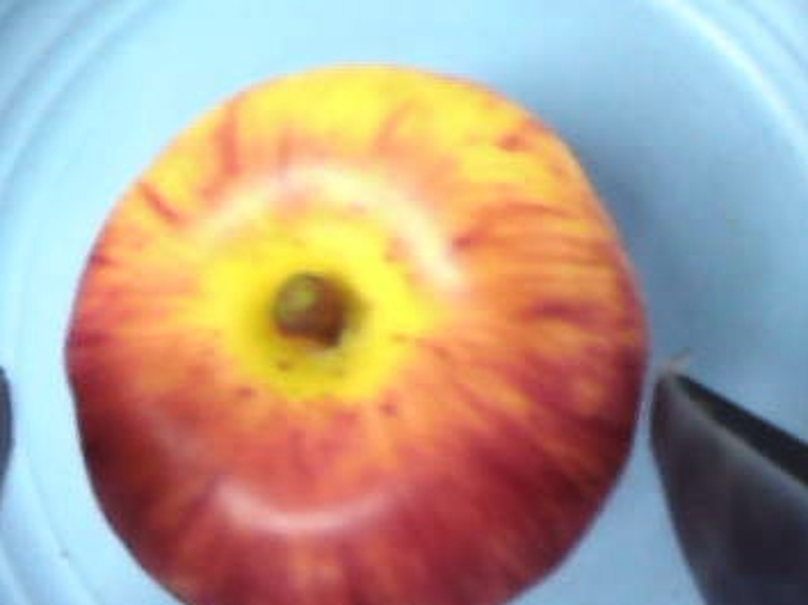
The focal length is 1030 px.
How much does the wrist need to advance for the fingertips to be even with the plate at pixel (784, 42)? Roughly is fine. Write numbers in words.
six centimetres
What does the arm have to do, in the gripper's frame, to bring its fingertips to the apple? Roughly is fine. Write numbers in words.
right zero centimetres / up two centimetres / back two centimetres
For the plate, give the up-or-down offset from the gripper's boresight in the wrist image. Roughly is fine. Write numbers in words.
up three centimetres
